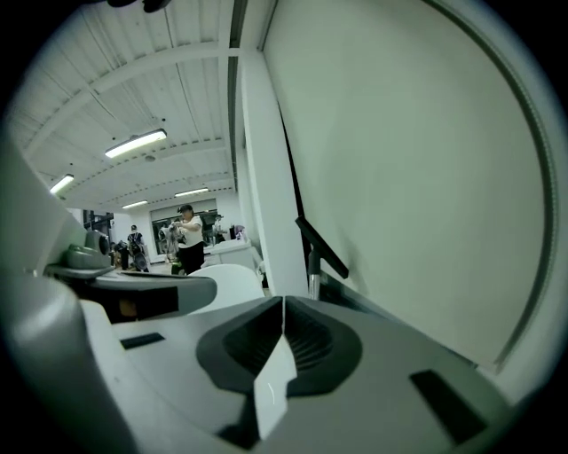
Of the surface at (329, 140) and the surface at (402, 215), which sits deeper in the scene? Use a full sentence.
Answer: Between the surface at (329, 140) and the surface at (402, 215), the one lying at greater depth is the surface at (329, 140).
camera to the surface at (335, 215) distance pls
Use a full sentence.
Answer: The depth of the surface at (335, 215) is 18.0 inches.
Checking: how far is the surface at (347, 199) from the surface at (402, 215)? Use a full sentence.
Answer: In the real scene, the surface at (347, 199) and the surface at (402, 215) are separated by 7.1 inches, point to point.
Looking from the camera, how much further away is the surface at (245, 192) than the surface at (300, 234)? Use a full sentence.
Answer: The distance from the camera to the surface at (245, 192) minus the distance to the surface at (300, 234) comes out to 67.4 inches.
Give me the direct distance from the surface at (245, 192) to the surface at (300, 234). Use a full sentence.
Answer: The straight-line distance between the surface at (245, 192) and the surface at (300, 234) is 80.2 inches.
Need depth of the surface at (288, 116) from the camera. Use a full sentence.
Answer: Looking through the camera, the surface at (288, 116) is about 24.3 inches away.
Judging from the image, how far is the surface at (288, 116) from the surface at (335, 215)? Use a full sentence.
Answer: The 3D distance between the surface at (288, 116) and the surface at (335, 215) comes to 24.4 inches.
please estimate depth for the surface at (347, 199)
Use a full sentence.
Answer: The depth of the surface at (347, 199) is 15.3 inches.
